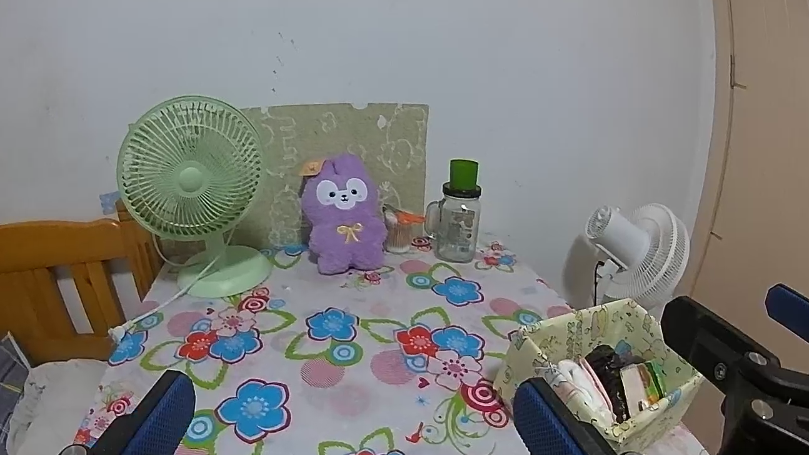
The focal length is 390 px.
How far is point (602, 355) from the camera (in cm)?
34.0
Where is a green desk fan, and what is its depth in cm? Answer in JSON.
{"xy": [189, 159], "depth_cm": 47.5}
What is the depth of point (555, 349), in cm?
37.7
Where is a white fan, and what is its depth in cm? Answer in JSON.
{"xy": [644, 243], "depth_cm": 72.6}
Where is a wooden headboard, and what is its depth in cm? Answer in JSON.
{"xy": [22, 260], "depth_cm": 64.7}
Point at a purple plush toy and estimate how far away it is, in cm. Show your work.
Position in the image: (339, 198)
Edge pixels: (308, 220), (378, 208)
Span in pixels = √((378 - 308)² + (220 - 208)²) = 71 px
Real span ≈ 12.7 cm
Depth = focal length · real span / span in pixels = 390 · 12.7 / 71 = 69.8 cm
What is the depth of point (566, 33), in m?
0.671
